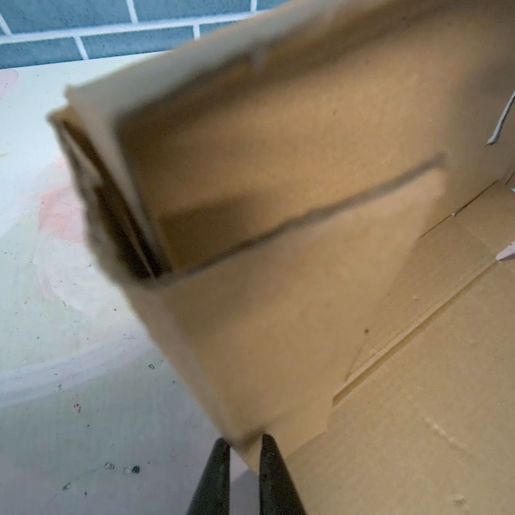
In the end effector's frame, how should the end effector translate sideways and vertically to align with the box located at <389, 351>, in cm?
right 8.7 centimetres, down 2.1 centimetres
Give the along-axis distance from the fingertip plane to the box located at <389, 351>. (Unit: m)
roughly 0.070 metres
